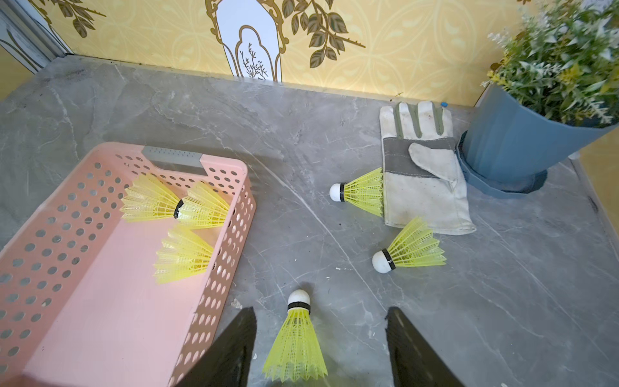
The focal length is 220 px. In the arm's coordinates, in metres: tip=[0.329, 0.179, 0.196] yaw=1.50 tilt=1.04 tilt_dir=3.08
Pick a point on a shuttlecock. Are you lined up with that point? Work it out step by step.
Shuttlecock: at (297, 345)
Where the gripper would land if lowered straight down: (318, 336)
Gap right in the image ≈ -0.022 m
Gap up in the image ≈ -0.009 m
Image right, in the arm's axes = (cos(yaw), sin(yaw)) = (cos(1.50), sin(1.50)) = (0.071, 0.997)
Image up, in the arm's axes = (-sin(yaw), cos(yaw)) = (-0.997, 0.071)
Move = gap right * image right + gap up * image up = -0.022 * (0.071, 0.997) + (-0.009) * (-0.997, 0.071) = (0.007, -0.023) m
Target = tip + move = (0.329, 0.179) + (0.007, -0.023) = (0.336, 0.156) m
Length of the move = sqrt(0.007^2 + (-0.023)^2) = 0.024 m
Lined up (within 0.02 m)? 0.024 >= 0.02, so no
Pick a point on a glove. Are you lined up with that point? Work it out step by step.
Glove: at (421, 181)
Where the gripper would land if lowered straight down: (318, 336)
Gap right in the image ≈ 0.168 m
Gap up in the image ≈ 0.206 m
Image right, in the arm's axes = (cos(yaw), sin(yaw)) = (cos(1.50), sin(1.50)) = (0.071, 0.997)
Image up, in the arm's axes = (-sin(yaw), cos(yaw)) = (-0.997, 0.071)
Move = gap right * image right + gap up * image up = 0.168 * (0.071, 0.997) + 0.206 * (-0.997, 0.071) = (-0.193, 0.182) m
Target = tip + move = (0.329, 0.179) + (-0.193, 0.182) = (0.136, 0.361) m
Length of the move = sqrt((-0.193)^2 + 0.182^2) = 0.265 m
Lined up (within 0.02 m)? 0.265 >= 0.02, so no
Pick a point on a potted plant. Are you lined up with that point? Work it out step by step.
Potted plant: at (508, 151)
Where the gripper would land if lowered straight down: (318, 336)
Gap right in the image ≈ 0.257 m
Gap up in the image ≈ 0.203 m
Image right, in the arm's axes = (cos(yaw), sin(yaw)) = (cos(1.50), sin(1.50)) = (0.071, 0.997)
Image up, in the arm's axes = (-sin(yaw), cos(yaw)) = (-0.997, 0.071)
Move = gap right * image right + gap up * image up = 0.257 * (0.071, 0.997) + 0.203 * (-0.997, 0.071) = (-0.184, 0.271) m
Target = tip + move = (0.329, 0.179) + (-0.184, 0.271) = (0.145, 0.450) m
Length of the move = sqrt((-0.184)^2 + 0.271^2) = 0.328 m
Lined up (within 0.02 m)? 0.328 >= 0.02, so no
